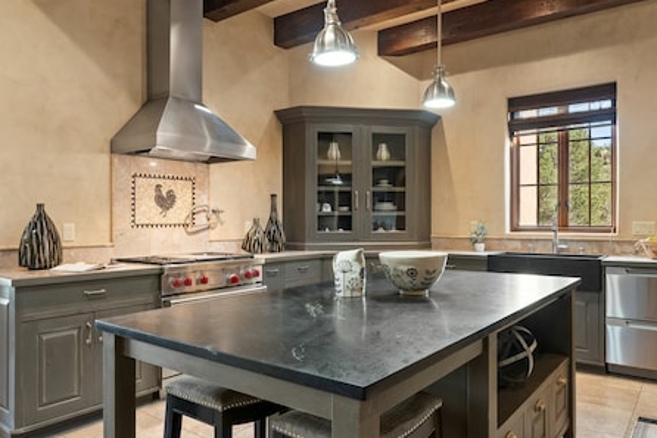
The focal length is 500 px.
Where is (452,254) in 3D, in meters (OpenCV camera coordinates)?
(1.14, 0.32, 4.49)

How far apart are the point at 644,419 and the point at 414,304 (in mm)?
2058

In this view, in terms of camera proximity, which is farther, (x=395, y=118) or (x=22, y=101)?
(x=395, y=118)

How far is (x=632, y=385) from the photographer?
3.52 metres

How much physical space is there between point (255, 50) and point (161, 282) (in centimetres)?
255

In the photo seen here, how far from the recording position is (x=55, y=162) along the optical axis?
336 centimetres

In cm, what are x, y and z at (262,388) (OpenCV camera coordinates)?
(-16, 41, 123)

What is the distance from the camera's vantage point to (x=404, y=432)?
1.42 metres

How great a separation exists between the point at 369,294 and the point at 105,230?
231cm

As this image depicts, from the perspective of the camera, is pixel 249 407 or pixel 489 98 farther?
pixel 489 98

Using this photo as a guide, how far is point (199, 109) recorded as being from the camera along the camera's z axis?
150 inches

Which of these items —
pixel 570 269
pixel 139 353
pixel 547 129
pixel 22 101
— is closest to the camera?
pixel 139 353

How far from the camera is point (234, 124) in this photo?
4582 mm

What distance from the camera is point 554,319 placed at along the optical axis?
263cm

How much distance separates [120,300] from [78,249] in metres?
0.62

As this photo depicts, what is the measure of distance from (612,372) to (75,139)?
4274 millimetres

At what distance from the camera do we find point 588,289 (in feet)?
12.4

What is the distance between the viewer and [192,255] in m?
3.89

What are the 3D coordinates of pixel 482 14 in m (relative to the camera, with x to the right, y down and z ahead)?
(1.42, -1.88, 4.49)

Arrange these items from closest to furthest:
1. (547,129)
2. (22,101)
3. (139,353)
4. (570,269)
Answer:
(139,353) → (22,101) → (570,269) → (547,129)

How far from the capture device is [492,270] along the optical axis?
4.30 m

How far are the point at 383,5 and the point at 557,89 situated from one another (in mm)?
1785

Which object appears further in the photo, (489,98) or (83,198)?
(489,98)
